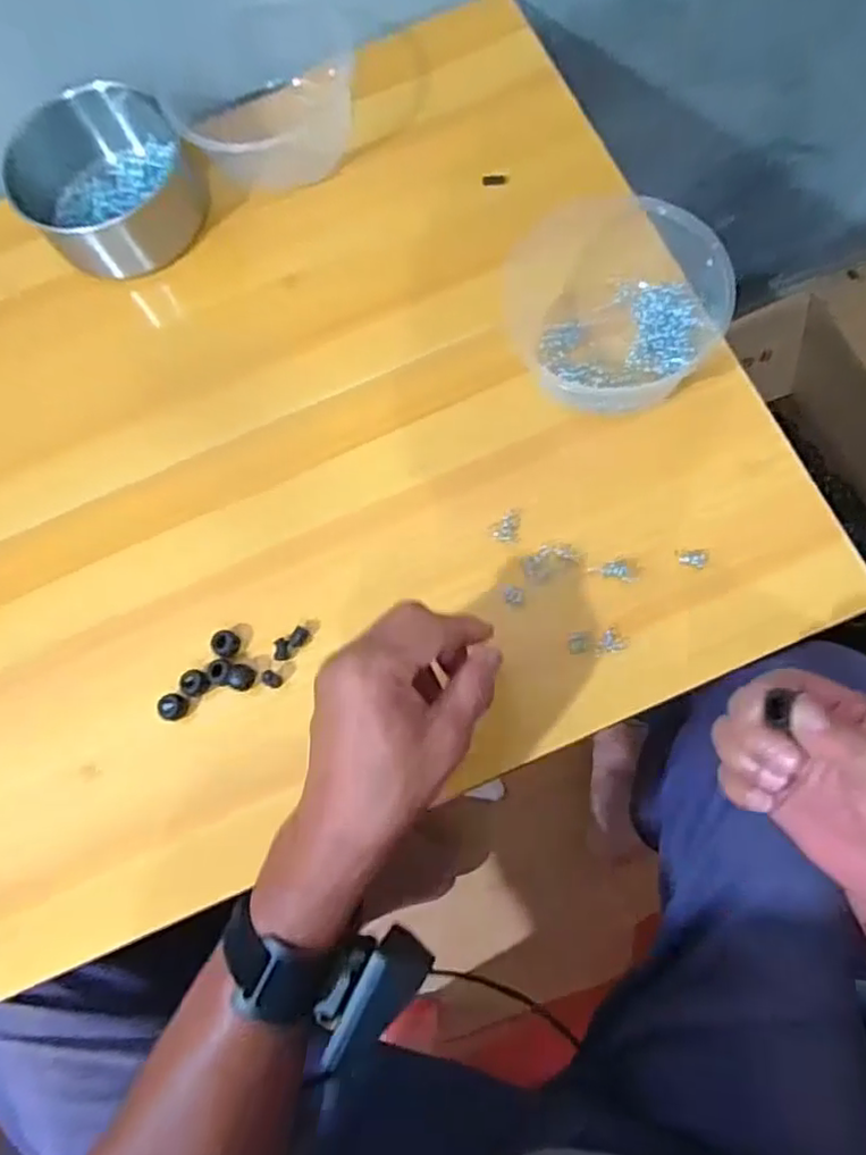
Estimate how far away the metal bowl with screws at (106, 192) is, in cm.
51.0
